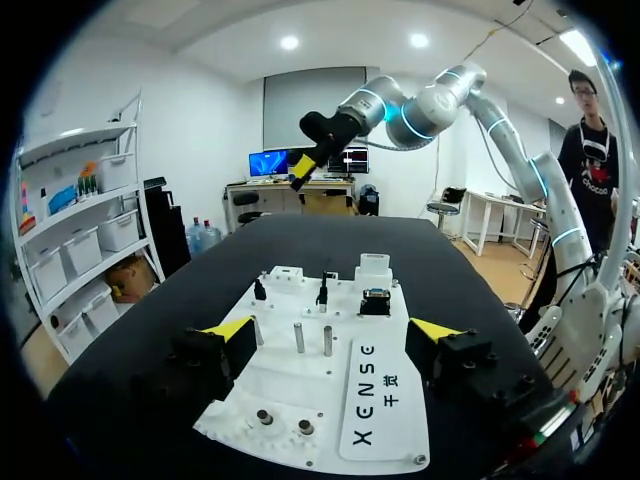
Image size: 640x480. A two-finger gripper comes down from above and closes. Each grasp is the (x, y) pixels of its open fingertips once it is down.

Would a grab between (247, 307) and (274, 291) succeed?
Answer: Yes

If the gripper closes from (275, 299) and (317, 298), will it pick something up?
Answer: No

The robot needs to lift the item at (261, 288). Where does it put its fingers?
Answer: [[244, 298], [280, 299]]

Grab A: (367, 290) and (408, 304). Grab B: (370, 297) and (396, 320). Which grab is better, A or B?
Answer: B

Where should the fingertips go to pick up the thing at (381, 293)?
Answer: [[351, 319], [395, 302]]

